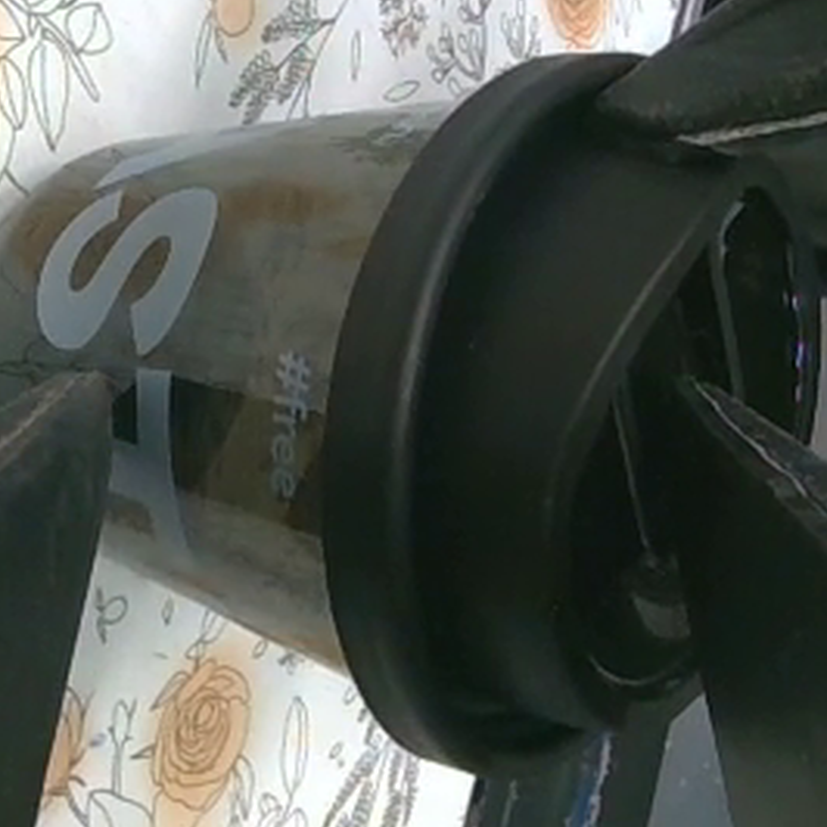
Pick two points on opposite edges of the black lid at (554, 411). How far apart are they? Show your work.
Actual size ≈ 7.0 cm
Opposite edges: (406, 744), (672, 147)
Size in the image = sqrt((672 - 406)^2 + (744 - 147)^2) = 654 px
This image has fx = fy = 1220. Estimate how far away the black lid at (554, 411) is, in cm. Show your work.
Distance from the camera = focal length * actual size / size in the image = 1220 * 7.0 / 654 = 13.1 cm
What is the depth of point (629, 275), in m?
0.121
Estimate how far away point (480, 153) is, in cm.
12.8
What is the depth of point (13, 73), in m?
0.192
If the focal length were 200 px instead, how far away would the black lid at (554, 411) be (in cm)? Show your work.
Distance from the camera = focal length * actual size / size in the image = 200 * 7.0 / 654 = 2.1 cm
